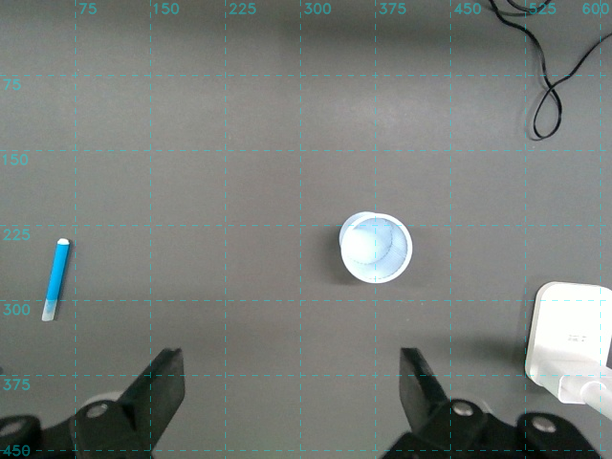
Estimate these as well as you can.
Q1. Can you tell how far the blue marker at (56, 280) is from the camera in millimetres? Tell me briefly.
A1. The blue marker at (56, 280) sits 572 millimeters from the camera.

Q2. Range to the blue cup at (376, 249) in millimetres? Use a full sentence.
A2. The distance from the camera to the blue cup at (376, 249) is 564 millimeters.

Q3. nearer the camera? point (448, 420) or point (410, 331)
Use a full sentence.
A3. Between point (448, 420) and point (410, 331), the lens is nearest to point (448, 420).

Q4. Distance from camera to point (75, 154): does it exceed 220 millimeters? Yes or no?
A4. yes

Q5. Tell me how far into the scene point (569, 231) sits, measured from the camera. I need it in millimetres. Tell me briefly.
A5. In camera coordinates, point (569, 231) has a depth of 568 millimeters.

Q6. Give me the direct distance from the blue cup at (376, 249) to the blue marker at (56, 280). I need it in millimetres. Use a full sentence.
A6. From the blue cup at (376, 249) to the blue marker at (56, 280) it is 498 millimeters.

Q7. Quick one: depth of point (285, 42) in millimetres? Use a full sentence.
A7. The estimated depth of point (285, 42) from the camera is 533 millimeters.

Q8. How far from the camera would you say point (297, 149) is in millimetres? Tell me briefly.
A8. The picture puts point (297, 149) at a depth of 553 millimeters.

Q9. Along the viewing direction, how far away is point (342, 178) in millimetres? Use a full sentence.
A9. Seen from the camera, point (342, 178) lies at a depth of 558 millimeters.

